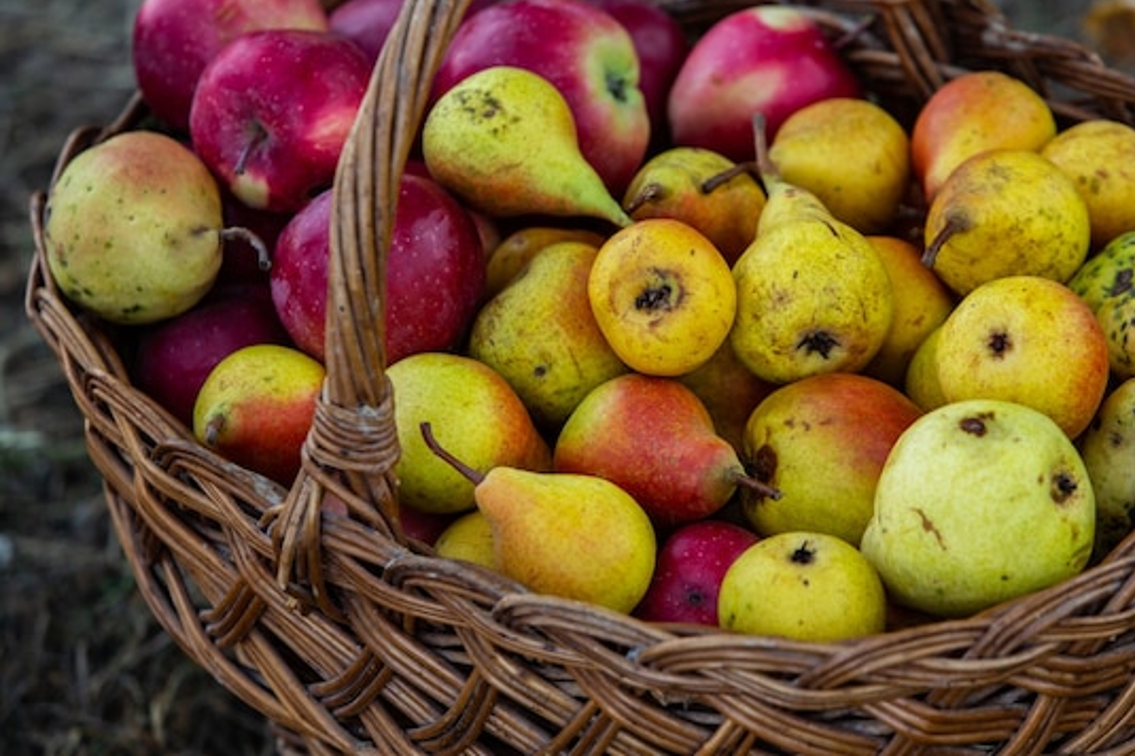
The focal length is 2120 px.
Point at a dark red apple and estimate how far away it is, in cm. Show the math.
Location: (410, 272)
Opposite edges: (272, 283), (482, 262)
Apparent size = √((482 - 272)² + (283 - 262)²) = 211 px
Real size ≈ 6.9 cm
Distance from the camera = focal length × real size / apparent size = 2120 × 6.9 / 211 = 69.3 cm
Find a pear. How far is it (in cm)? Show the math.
Location: (807, 287)
Opposite edges: (762, 122), (822, 370)
Apparent size = √((822 - 762)² + (370 - 122)²) = 255 px
Real size ≈ 8.1 cm
Distance from the camera = focal length × real size / apparent size = 2120 × 8.1 / 255 = 67.3 cm
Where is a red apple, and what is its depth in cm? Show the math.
Location: (567, 66)
Opposite edges: (480, 9), (648, 134)
Apparent size = √((648 - 480)² + (134 - 9)²) = 209 px
Real size ≈ 7.6 cm
Distance from the camera = focal length × real size / apparent size = 2120 × 7.6 / 209 = 77.1 cm
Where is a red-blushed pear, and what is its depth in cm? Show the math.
Location: (652, 447)
Opposite edges: (573, 410), (769, 491)
Apparent size = √((769 - 573)² + (491 - 410)²) = 212 px
Real size ≈ 6.5 cm
Distance from the camera = focal length × real size / apparent size = 2120 × 6.5 / 212 = 65.0 cm
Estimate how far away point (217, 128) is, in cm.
73.2
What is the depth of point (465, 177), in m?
0.72
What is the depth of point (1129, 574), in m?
0.59
